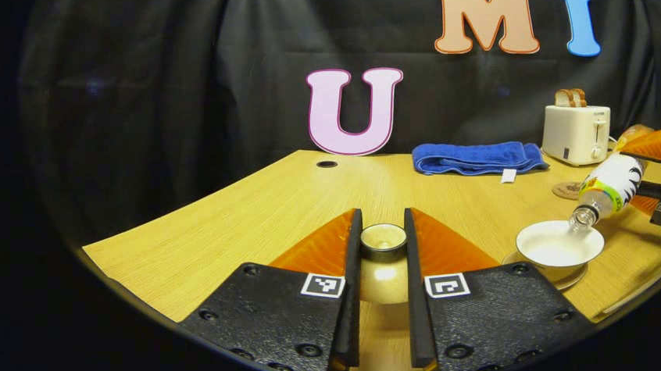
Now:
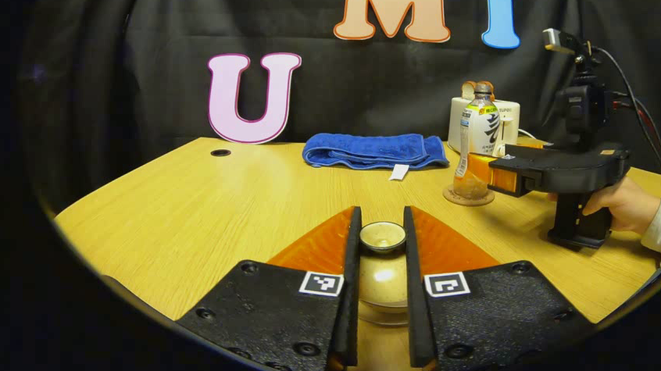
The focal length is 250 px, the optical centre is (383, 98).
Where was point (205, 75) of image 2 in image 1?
[305, 90]
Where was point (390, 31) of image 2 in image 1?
[486, 44]
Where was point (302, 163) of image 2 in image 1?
[413, 172]
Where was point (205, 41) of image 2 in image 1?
[303, 57]
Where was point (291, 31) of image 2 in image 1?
[390, 47]
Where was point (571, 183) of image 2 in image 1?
moved
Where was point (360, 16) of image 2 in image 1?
[458, 31]
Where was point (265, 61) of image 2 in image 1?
[366, 76]
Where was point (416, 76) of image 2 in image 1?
[511, 86]
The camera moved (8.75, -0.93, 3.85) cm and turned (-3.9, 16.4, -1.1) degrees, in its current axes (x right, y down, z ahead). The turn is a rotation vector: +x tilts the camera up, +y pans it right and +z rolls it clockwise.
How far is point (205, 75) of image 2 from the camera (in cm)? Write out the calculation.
In image 1: (305, 90)
Lens distortion: too large to triangulate
Depth by eye: about 62.0 cm
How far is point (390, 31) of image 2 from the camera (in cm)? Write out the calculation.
In image 1: (486, 44)
Lens distortion: too large to triangulate
Depth by eye: about 70.8 cm
